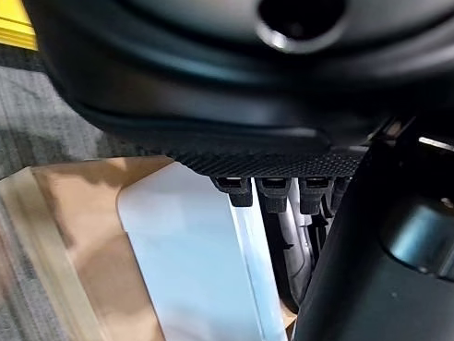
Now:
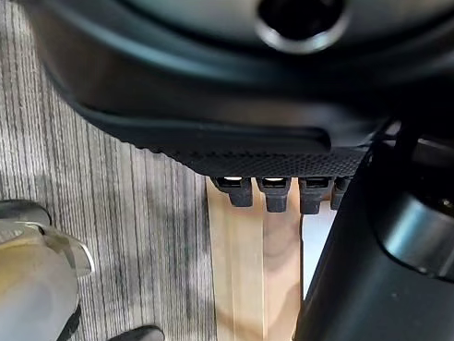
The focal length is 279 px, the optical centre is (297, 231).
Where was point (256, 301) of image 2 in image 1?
[96, 316]
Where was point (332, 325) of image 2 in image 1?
on the gripper
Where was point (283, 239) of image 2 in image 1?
[113, 235]
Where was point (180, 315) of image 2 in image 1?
out of view
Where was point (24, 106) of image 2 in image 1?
out of view
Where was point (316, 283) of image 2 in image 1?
on the gripper
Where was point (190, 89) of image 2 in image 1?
on the gripper
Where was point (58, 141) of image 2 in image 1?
out of view
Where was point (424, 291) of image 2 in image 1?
on the gripper
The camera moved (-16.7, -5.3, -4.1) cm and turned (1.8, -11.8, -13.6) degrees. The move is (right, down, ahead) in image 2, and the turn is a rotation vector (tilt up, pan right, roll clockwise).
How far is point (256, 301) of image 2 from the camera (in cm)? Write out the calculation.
In image 1: (96, 316)
Lens distortion: small
With the camera's turn undone = (96, 316) rotated by (-1.8, 11.8, 13.6) degrees = (159, 277)
Disparity in x = 159 − 256 = -97 px
Pixels from centre = 159 − 297 = -138 px
Depth = (focal length × move right − pixels from centre × move ahead) / disparity = (279 × (-16.7) − (-138) × (-4.1)) / (-97) = (-4659.3 − 565.8) / (-97) = -5225.1 / (-97) = 53.9 cm
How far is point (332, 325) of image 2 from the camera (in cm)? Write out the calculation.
In image 1: it moves with the camera, so can't triangulate
Estimated depth ≈ 6.1 cm
